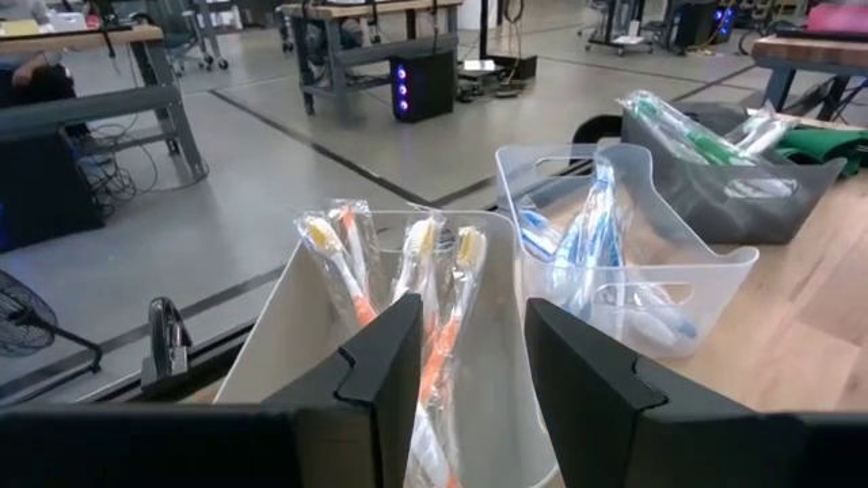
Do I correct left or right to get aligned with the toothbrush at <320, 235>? Left
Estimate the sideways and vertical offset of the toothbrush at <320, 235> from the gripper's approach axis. 82 millimetres to the left, 30 millimetres down
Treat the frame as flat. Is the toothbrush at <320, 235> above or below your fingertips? Above
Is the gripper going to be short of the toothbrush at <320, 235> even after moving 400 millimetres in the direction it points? Nope
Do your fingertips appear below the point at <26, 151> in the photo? Yep
